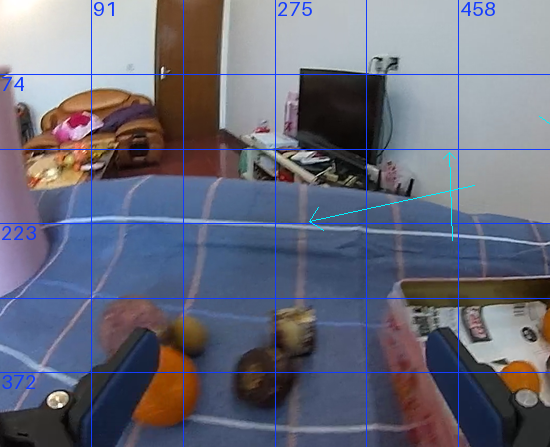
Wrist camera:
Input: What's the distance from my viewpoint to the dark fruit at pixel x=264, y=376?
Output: 16.8 cm
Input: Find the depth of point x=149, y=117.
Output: 316.8 cm
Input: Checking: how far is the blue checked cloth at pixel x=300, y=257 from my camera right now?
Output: 27.8 cm
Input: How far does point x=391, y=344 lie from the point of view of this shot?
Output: 19.7 cm
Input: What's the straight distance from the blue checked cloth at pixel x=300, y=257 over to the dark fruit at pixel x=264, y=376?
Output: 12.8 cm
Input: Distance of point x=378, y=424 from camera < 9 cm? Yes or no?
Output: No
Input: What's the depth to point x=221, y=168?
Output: 308.6 cm
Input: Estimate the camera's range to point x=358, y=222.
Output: 28.7 cm
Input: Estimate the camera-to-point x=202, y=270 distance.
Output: 27.8 cm
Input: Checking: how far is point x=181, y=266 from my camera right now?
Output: 28.1 cm
